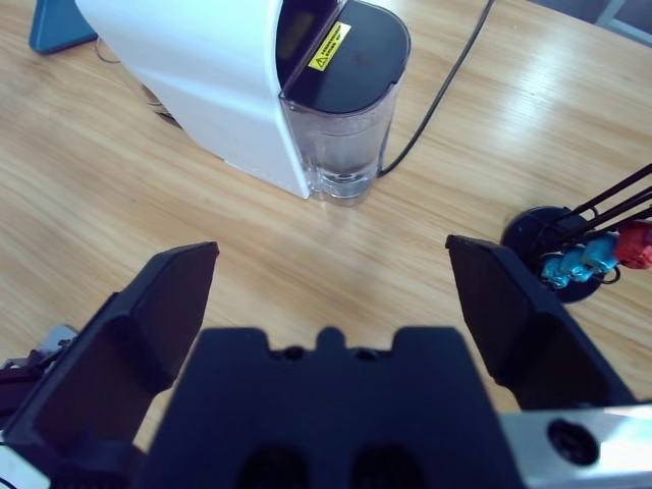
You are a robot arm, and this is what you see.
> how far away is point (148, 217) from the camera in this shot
The image puts point (148, 217) at a depth of 38.5 centimeters.
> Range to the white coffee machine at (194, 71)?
In this image, the depth of the white coffee machine at (194, 71) is roughly 23.7 centimeters.
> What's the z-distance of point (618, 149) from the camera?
The estimated depth of point (618, 149) from the camera is 36.3 centimeters.
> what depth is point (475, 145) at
Measured from the camera, point (475, 145) is 37.8 centimeters away.
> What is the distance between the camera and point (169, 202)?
Along the camera's viewing axis, point (169, 202) is 38.9 centimeters out.
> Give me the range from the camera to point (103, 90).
The distance between the lens and point (103, 90) is 44.2 centimeters.
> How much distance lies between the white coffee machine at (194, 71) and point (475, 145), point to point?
The white coffee machine at (194, 71) and point (475, 145) are 32.0 centimeters apart.
